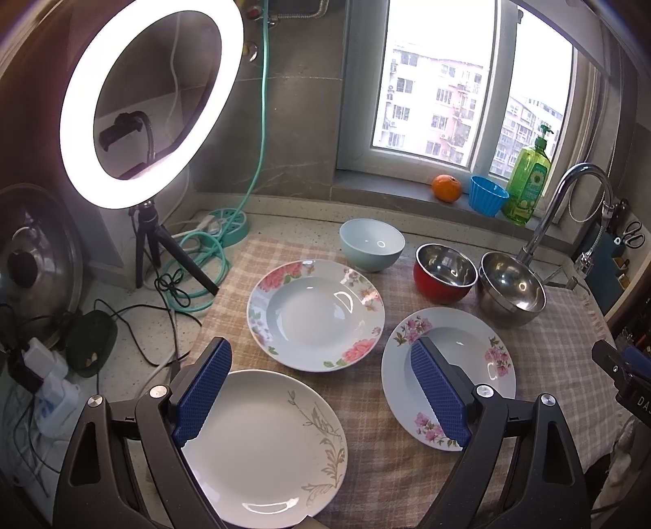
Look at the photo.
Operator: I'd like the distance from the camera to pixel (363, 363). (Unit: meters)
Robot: 0.298
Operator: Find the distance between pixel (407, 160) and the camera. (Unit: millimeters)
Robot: 573
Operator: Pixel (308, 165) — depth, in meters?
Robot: 0.507
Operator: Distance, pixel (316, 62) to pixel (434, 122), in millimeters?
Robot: 346
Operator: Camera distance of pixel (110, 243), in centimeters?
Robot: 33.3
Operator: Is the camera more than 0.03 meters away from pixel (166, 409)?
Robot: yes
